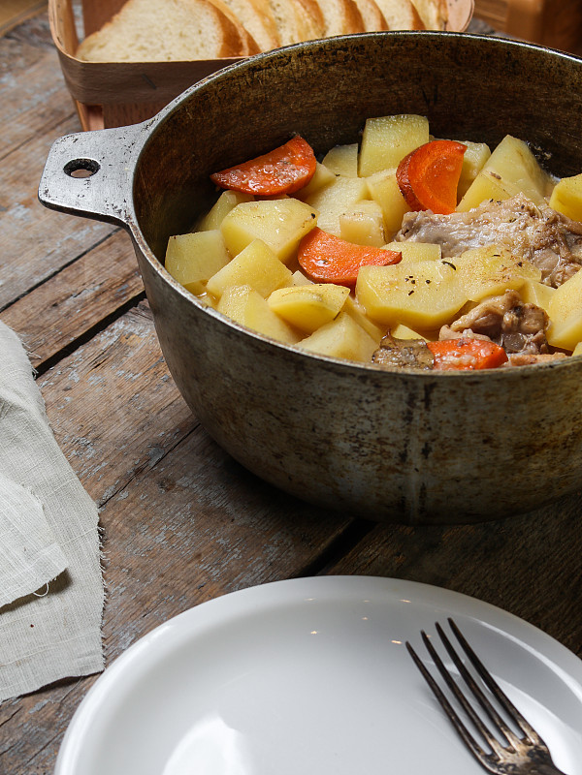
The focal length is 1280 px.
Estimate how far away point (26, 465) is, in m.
0.59
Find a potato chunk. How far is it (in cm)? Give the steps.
Pixel: (410, 294)
Endpoints: (356, 292), (466, 295)
Apparent span = √((466 − 356)² + (295 − 292)²) = 110 px
True span ≈ 5.1 cm
Depth = focal length × true span / apparent span = 1280 × 5.1 / 110 = 59.3 cm
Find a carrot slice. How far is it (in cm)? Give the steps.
Pixel: (272, 170)
Endpoints: (217, 185), (315, 159)
Apparent span = √((315 − 217)² + (185 − 159)²) = 101 px
True span ≈ 5.3 cm
Depth = focal length × true span / apparent span = 1280 × 5.3 / 101 = 67.2 cm
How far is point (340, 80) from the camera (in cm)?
67.1
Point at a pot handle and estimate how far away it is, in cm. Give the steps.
Pixel: (92, 173)
Endpoints: (48, 207), (149, 122)
Apparent span = √((149 − 48)² + (207 − 122)²) = 132 px
True span ≈ 6.0 cm
Depth = focal length × true span / apparent span = 1280 × 6.0 / 132 = 58.2 cm
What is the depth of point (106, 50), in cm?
83.2
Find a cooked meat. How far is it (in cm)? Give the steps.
Pixel: (503, 325)
Endpoints: (444, 325), (546, 327)
Apparent span = √((546 − 444)² + (327 − 325)²) = 102 px
True span ≈ 4.6 cm
Depth = focal length × true span / apparent span = 1280 × 4.6 / 102 = 57.7 cm
